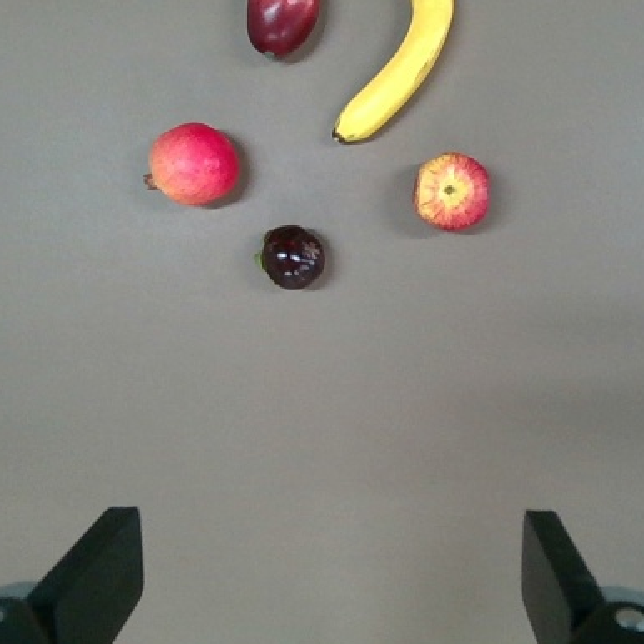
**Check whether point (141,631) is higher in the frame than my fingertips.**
No

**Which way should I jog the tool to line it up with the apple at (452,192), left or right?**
Right

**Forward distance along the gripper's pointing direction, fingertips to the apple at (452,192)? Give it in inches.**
16.3 in

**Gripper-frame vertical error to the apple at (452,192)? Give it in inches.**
Up: 4.7 in

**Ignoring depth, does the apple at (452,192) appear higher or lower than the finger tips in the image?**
Higher

